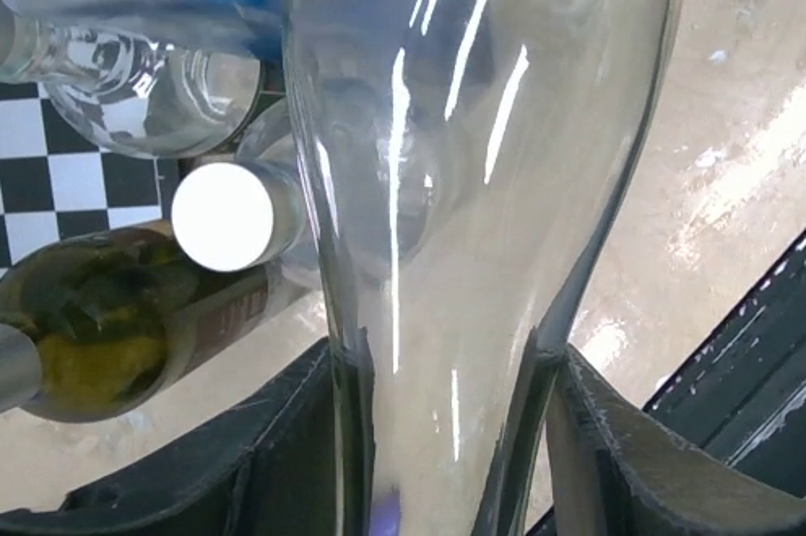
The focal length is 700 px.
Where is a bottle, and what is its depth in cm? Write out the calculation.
Pixel: (108, 315)
Endpoints: (8, 270), (49, 418)
Size in pixels = √((49 − 8)² + (418 − 270)²) = 154 px
Actual size ≈ 5.7 cm
Distance from the camera = focal length × actual size / size in pixels = 700 × 5.7 / 154 = 25.9 cm
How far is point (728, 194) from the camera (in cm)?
42.5
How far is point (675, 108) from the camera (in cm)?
42.1
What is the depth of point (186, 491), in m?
0.07
